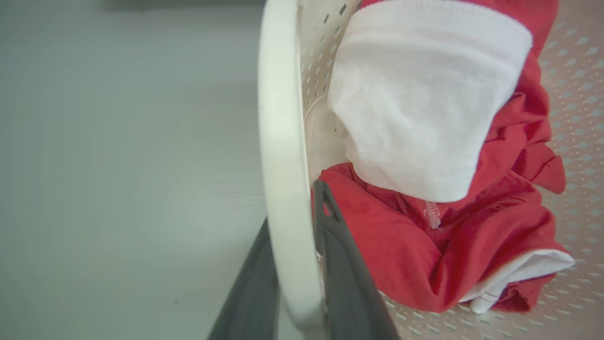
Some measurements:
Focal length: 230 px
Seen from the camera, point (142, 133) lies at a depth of 22.4cm.
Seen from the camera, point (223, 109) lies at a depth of 23.8cm.
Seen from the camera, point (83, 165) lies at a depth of 21.2cm.
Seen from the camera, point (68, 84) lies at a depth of 21.7cm.
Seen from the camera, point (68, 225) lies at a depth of 20.4cm.
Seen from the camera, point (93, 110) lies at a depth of 21.9cm.
